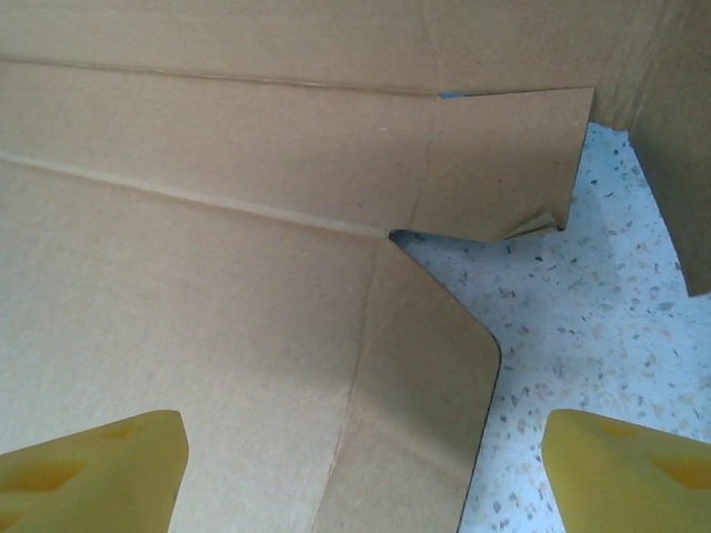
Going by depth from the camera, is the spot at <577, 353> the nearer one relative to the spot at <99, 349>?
yes
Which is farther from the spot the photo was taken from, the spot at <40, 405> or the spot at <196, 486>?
the spot at <40, 405>
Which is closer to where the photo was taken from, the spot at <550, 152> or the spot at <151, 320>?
the spot at <550, 152>
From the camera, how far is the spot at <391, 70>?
around 15.0 cm
